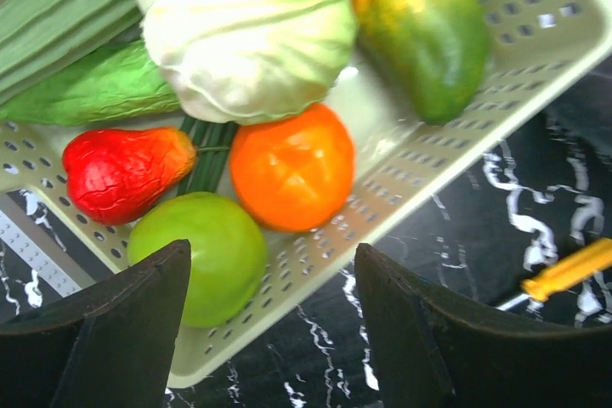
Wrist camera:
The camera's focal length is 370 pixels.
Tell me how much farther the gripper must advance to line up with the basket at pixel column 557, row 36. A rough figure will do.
roughly 4 inches

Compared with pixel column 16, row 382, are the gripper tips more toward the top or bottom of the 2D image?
top

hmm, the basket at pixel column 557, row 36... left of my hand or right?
right

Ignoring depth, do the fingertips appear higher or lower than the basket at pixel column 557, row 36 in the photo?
lower

